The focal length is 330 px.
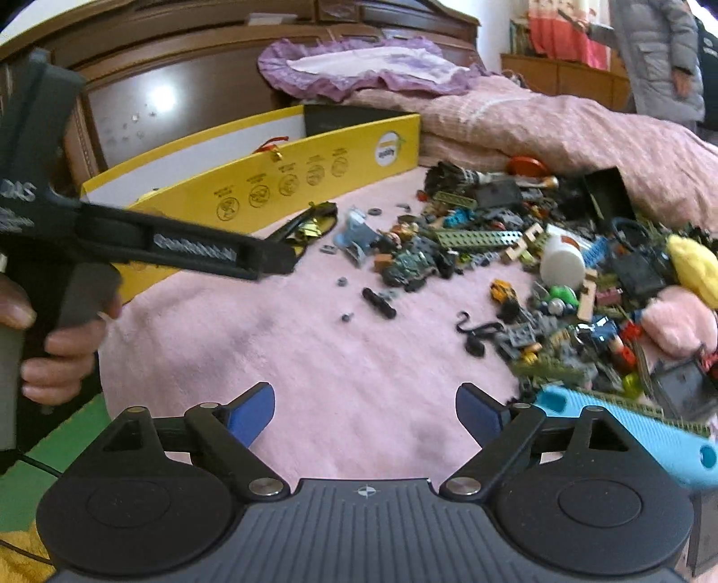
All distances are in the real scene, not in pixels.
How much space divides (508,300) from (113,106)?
0.759 metres

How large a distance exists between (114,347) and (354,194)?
1.149 ft

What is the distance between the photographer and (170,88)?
510 mm

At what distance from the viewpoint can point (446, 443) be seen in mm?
164

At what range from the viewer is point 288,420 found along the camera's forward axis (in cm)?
18.0

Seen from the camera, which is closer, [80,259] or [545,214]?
[80,259]

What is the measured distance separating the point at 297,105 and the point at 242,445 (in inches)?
31.12

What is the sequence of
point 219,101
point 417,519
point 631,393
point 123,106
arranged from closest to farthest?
point 417,519 → point 631,393 → point 123,106 → point 219,101

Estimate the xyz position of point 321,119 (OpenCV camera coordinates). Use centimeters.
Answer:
(-9.4, -39.9, 63.0)

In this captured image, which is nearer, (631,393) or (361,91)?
(631,393)

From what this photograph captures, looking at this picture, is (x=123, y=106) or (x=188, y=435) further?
(x=123, y=106)

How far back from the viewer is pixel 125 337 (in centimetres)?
24.5

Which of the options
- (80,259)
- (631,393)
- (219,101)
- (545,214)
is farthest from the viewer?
(219,101)

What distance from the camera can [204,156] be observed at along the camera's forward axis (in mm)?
550

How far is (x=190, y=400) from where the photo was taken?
0.192 metres

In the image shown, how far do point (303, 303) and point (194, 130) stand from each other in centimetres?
57.6

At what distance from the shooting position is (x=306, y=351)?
0.221 meters

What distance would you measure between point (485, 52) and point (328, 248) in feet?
7.140

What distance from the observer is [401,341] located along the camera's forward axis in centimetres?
22.3

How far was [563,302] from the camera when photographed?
225mm

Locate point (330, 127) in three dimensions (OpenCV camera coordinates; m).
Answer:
(-0.073, -0.374, 0.621)

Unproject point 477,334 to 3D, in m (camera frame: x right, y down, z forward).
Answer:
(0.075, 0.018, 0.219)

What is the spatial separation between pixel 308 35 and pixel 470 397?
1.015 meters
